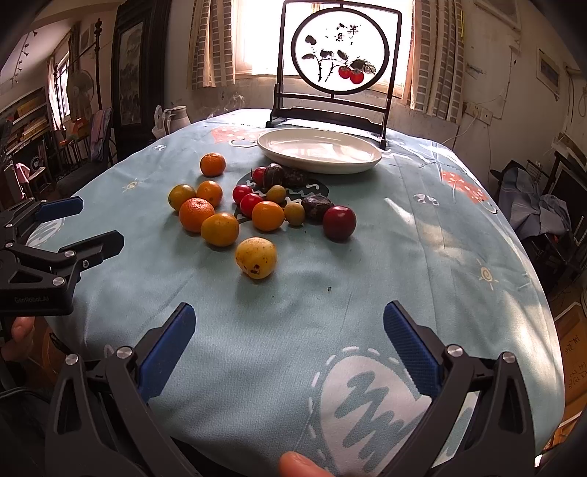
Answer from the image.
is the glossy white ceramic-looking plate seen at 318,151 farther from the camera than the red tomato seen at 249,201 or closer? one word please

farther

Tell me: is the glossy white ceramic-looking plate seen at 318,151 closer to or farther from the camera than the speckled yellow round fruit seen at 255,254?

farther

To put the glossy white ceramic-looking plate seen at 318,151 at the speckled yellow round fruit seen at 255,254, which way in the frame must it move? Answer with up or down.

down

Can you tell me if the speckled yellow round fruit seen at 255,254 is too wide for a gripper that opens to 1 inch? (Y/N)

Y

